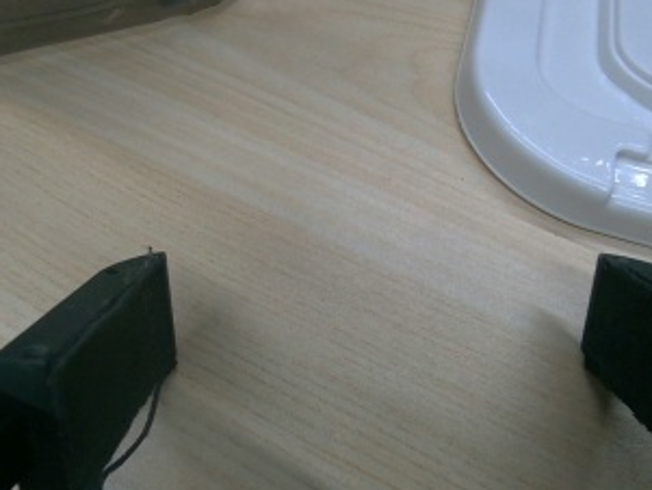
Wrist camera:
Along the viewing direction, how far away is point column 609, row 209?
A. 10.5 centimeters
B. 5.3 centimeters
A
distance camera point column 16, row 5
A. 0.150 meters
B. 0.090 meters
A
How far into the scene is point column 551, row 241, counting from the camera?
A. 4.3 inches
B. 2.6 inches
A
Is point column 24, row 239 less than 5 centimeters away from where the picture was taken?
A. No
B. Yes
A
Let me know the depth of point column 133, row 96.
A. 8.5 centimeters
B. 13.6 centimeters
B
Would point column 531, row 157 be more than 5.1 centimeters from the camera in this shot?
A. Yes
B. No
A
